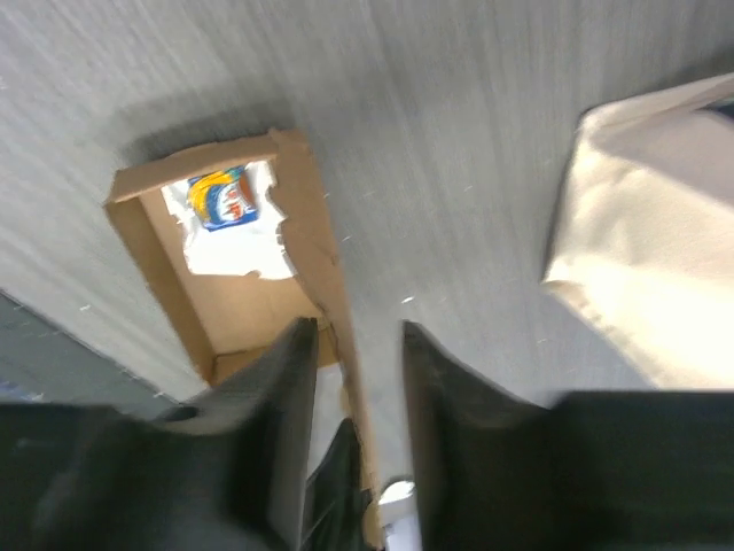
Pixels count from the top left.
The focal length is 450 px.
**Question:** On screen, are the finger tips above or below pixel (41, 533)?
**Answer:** above

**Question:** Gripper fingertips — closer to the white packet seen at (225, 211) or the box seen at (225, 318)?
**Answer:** white packet

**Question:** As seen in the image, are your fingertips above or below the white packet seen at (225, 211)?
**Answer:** below

